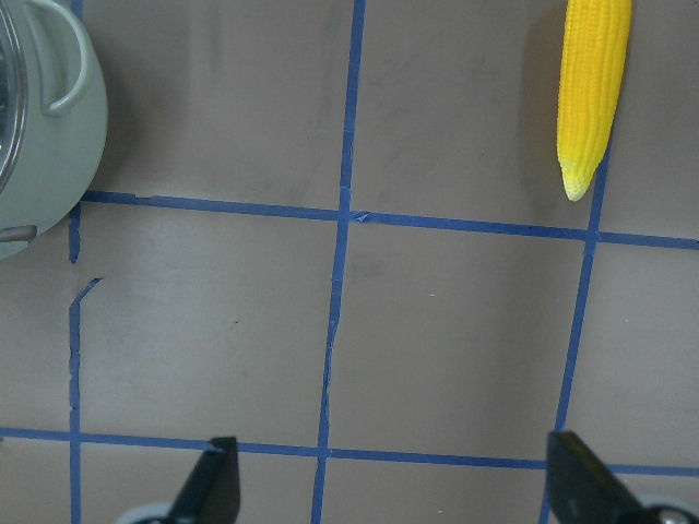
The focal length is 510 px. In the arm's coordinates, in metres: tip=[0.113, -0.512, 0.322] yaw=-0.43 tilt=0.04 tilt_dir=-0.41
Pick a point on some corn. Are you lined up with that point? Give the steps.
Corn: pixel (597, 24)
Spot straight below the gripper: (353, 289)
Gap right in the picture ≈ 0.200 m
Gap up in the picture ≈ 0.219 m
Picture right, in the arm's axes = (cos(yaw), sin(yaw)) = (cos(-0.43), sin(-0.43)) = (0.909, -0.417)
Picture up, in the arm's axes = (-sin(yaw), cos(yaw)) = (0.417, 0.909)
Move = gap right × picture right + gap up × picture up = 0.200 × (0.909, -0.417) + 0.219 × (0.417, 0.909) = (0.273, 0.116) m
New position = tip + move = (0.113, -0.512) + (0.273, 0.116) = (0.386, -0.396) m
Length of the move = √(0.273² + 0.116²) = 0.297 m
Lined up (within 0.02 m)? 0.297 ≥ 0.02, so no
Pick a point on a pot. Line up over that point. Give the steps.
Pot: pixel (51, 84)
Spot straight below the gripper: (353, 289)
Gap right in the picture ≈ -0.198 m
Gap up in the picture ≈ 0.160 m
Picture right, in the arm's axes = (cos(yaw), sin(yaw)) = (cos(-0.43), sin(-0.43)) = (0.909, -0.417)
Picture up, in the arm's axes = (-sin(yaw), cos(yaw)) = (0.417, 0.909)
Move = gap right × picture right + gap up × picture up = -0.198 × (0.909, -0.417) + 0.160 × (0.417, 0.909) = (-0.113, 0.228) m
New position = tip + move = (0.113, -0.512) + (-0.113, 0.228) = (0.000, -0.284) m
Length of the move = √((-0.113)² + 0.228²) = 0.254 m
Lined up to begin with (within 0.02 m)? 0.254 ≥ 0.02, so no
